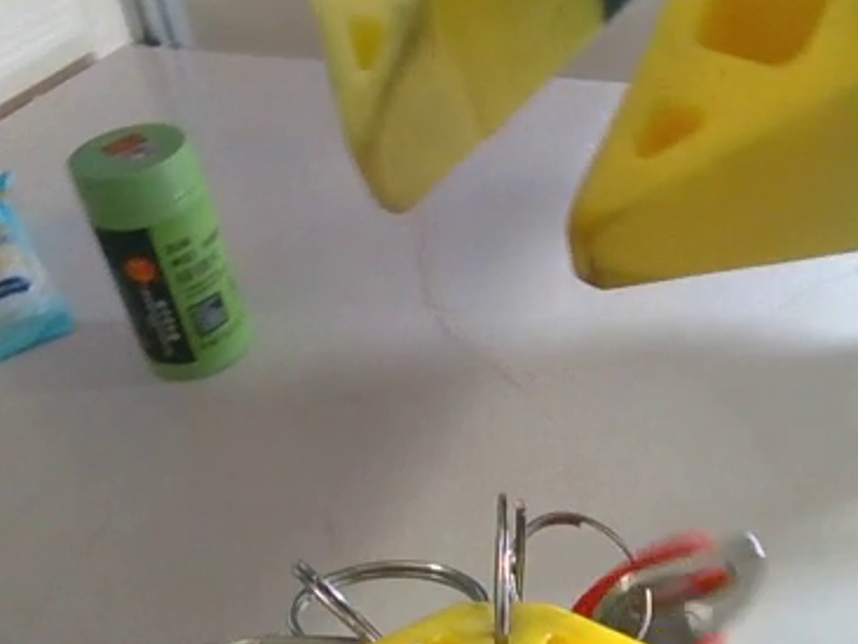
Question: In the picture, is moving to the green cylinder at pixel (141,186) from the centre a move towards or away from the left edge?
Answer: towards

Question: To push the green cylinder at pixel (141,186) off the farther of the photo's left and right edges, which side of it do I poke, right or left?
Answer: left

